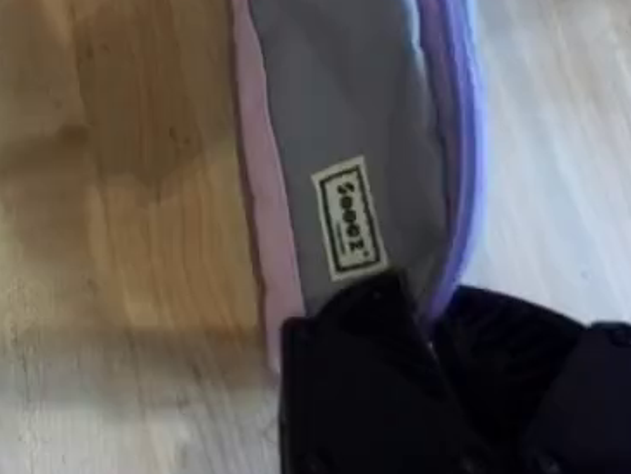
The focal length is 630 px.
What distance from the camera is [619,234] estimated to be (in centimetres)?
30.5

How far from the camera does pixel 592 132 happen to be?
0.316 meters

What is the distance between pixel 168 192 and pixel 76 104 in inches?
2.17

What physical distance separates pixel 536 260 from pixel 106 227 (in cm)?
19.1

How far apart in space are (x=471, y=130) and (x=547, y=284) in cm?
15.3

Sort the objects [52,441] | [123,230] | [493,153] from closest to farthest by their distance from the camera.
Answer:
[52,441] < [123,230] < [493,153]

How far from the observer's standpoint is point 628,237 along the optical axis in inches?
12.04

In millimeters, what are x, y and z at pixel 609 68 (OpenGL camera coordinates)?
(145, 83, -328)

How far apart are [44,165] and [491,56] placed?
8.44 inches

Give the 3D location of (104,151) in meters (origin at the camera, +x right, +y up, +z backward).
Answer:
(-0.090, 0.036, -0.264)

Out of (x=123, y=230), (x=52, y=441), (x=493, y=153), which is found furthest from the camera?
(x=493, y=153)

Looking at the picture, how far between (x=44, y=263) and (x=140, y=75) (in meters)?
0.093

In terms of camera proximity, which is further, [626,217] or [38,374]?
[626,217]

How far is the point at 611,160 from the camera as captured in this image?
1.032 ft

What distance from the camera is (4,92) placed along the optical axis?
0.857 feet

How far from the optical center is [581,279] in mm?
296

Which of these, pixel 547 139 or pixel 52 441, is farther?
pixel 547 139

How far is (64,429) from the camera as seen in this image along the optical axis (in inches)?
9.23

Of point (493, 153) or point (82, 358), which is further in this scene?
point (493, 153)

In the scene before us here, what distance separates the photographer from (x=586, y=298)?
29.4 centimetres

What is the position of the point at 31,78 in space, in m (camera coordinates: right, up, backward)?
(-0.122, 0.068, -0.265)

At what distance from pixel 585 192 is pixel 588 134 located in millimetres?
30

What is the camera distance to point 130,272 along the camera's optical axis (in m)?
0.254
